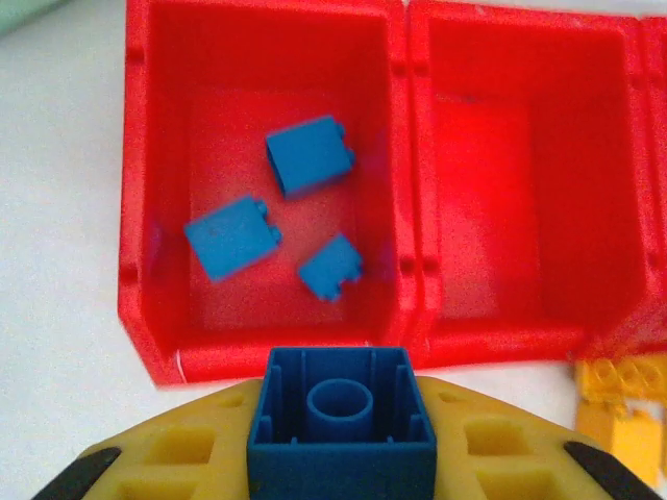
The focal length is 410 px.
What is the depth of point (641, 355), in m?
0.242
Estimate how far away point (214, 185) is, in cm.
23.9
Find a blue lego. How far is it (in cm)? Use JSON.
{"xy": [341, 431], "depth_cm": 7.9}
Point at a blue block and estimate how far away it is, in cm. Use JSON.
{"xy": [230, 239], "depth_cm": 20.7}
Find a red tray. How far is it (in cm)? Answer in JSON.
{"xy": [498, 207], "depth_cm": 26.4}
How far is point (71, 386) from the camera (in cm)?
22.3
